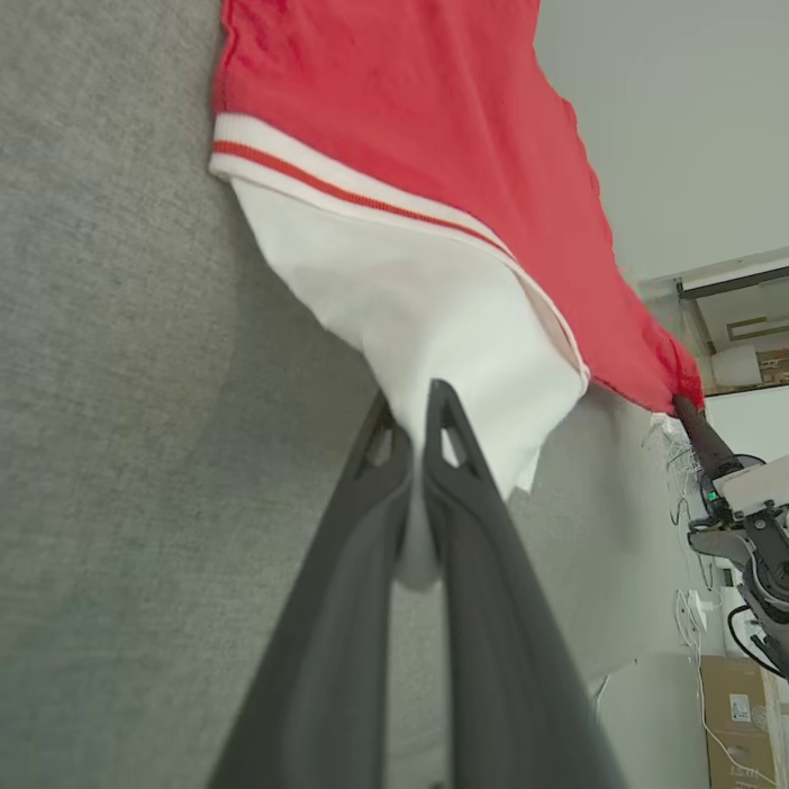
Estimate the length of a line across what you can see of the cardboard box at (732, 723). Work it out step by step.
True span ≈ 23.6 cm
Edge pixels: (708, 726), (770, 719)
Span in pixels = √((770 − 708)² + (726 − 719)²) = 62 px
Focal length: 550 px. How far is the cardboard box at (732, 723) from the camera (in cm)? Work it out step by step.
Distance from the camera = focal length × true span ÷ span in pixels = 550 × 23.6 ÷ 62 = 209.4 cm
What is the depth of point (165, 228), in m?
0.13
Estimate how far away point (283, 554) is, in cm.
15.3
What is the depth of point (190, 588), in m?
0.13
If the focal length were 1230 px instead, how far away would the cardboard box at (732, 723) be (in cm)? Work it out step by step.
Distance from the camera = focal length × true span ÷ span in pixels = 1230 × 23.6 ÷ 62 = 468.2 cm
